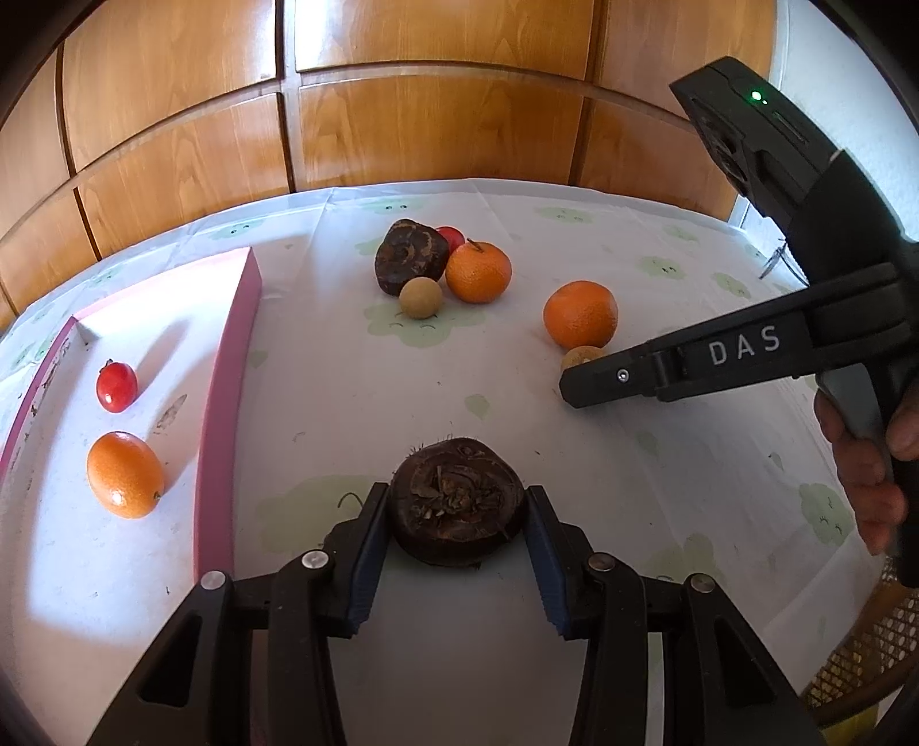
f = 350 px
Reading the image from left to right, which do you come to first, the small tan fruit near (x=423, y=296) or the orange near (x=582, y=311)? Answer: the small tan fruit
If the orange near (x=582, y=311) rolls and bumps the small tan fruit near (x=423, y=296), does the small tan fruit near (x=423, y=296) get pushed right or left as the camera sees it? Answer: left
